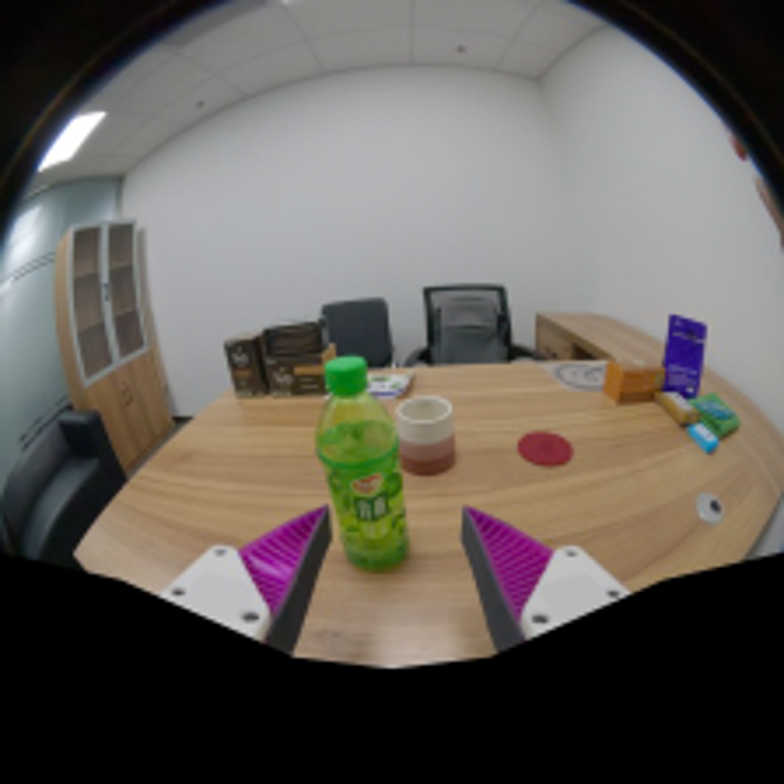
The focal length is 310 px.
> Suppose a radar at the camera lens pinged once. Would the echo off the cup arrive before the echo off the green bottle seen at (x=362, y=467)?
no
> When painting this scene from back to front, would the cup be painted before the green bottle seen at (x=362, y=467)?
yes
